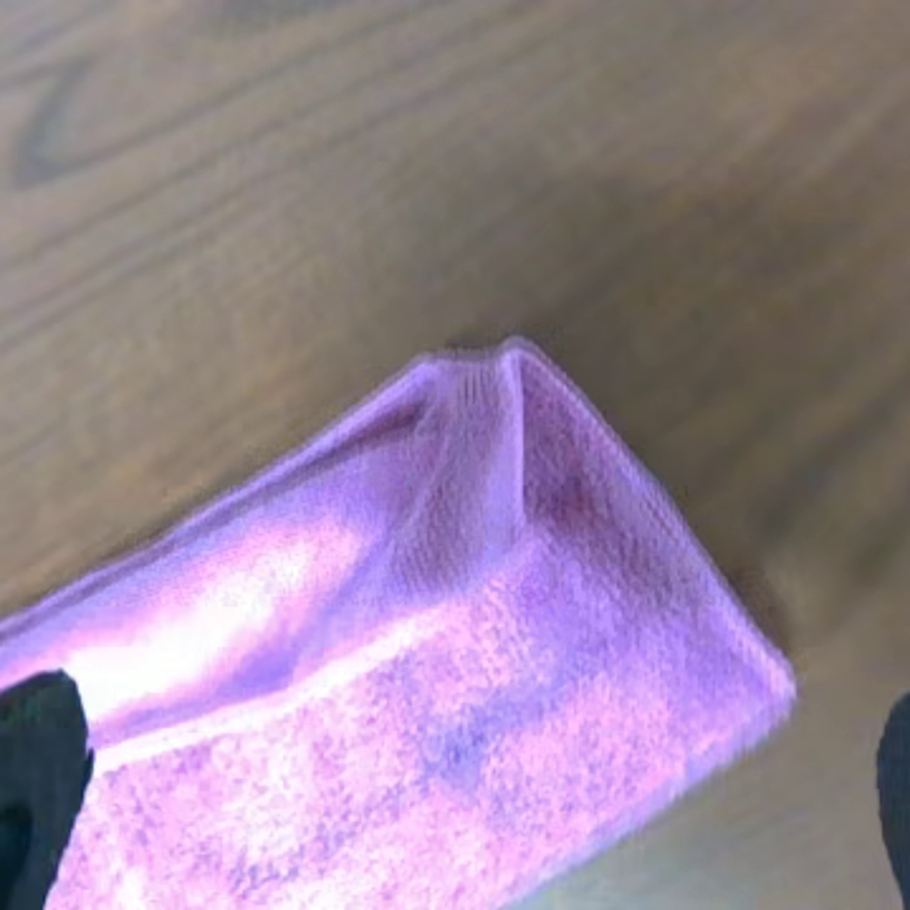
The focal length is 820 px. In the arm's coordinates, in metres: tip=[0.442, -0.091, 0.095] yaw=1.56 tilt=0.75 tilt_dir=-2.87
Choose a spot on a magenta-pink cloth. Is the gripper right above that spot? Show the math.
Magenta-pink cloth: at (420, 666)
Where the gripper would land: (589, 725)
Gap right in the image ≈ -0.039 m
Gap up in the image ≈ 0.013 m
Image right, in the arm's axes = (cos(yaw), sin(yaw)) = (cos(1.56), sin(1.56)) = (0.011, 1.000)
Image up, in the arm's axes = (-sin(yaw), cos(yaw)) = (-1.000, 0.011)
Move = gap right × image right + gap up × image up = -0.039 × (0.011, 1.000) + 0.013 × (-1.000, 0.011) = (-0.013, -0.039) m
Goal = tip + move = (0.442, -0.091) + (-0.013, -0.039) = (0.429, -0.130) m
Length of the move = √((-0.013)² + (-0.039)²) = 0.041 m
Lined up (within 0.02 m)? 0.041 ≥ 0.02, so no
